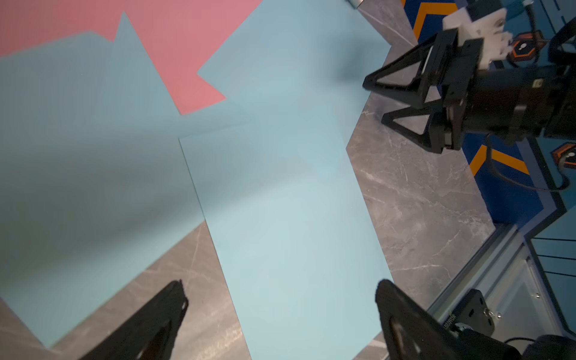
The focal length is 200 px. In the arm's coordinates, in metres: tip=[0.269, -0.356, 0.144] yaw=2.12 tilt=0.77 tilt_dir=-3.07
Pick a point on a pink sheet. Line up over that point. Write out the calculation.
Pink sheet: pixel (183, 30)
Going straight down, the gripper lands at: (231, 251)
Offset right in the picture: about -0.067 m
Offset up in the picture: about 0.236 m
Picture right, in the arm's axes = (cos(yaw), sin(yaw)) = (cos(2.12), sin(2.12)) = (-0.522, 0.853)
Picture up, in the arm's axes = (-sin(yaw), cos(yaw)) = (-0.853, -0.522)
Move = offset right * picture right + offset up * picture up = -0.067 * (-0.522, 0.853) + 0.236 * (-0.853, -0.522) = (-0.166, -0.180) m
Goal = tip + move = (0.269, -0.356) + (-0.166, -0.180) = (0.103, -0.536) m
Distance to move = sqrt((-0.166)^2 + (-0.180)^2) = 0.245 m
Lined up to begin with (within 0.02 m)? 0.245 >= 0.02, so no
